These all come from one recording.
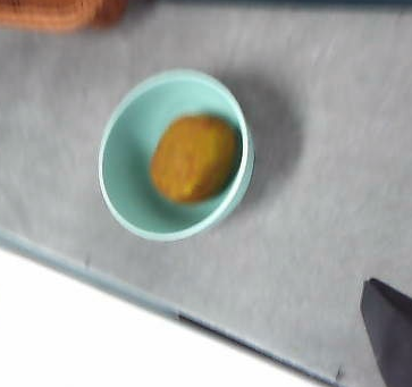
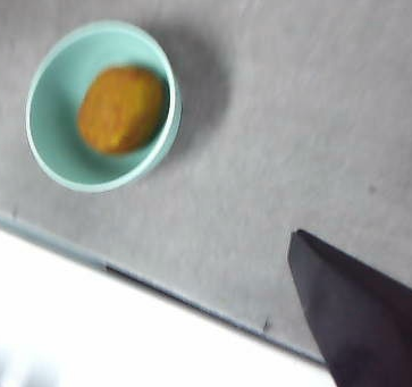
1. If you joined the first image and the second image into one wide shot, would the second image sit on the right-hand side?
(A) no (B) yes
B
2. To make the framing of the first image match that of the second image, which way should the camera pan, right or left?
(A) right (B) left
A
